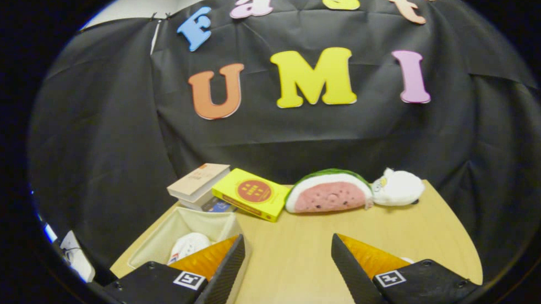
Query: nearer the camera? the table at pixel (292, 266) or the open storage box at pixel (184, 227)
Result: the table
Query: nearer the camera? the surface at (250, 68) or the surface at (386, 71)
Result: the surface at (386, 71)
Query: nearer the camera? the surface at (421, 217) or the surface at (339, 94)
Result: the surface at (421, 217)
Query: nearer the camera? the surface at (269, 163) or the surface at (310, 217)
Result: the surface at (310, 217)
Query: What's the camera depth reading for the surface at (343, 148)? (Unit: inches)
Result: 30.6 inches
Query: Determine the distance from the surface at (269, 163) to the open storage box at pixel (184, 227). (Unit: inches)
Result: 22.1 inches
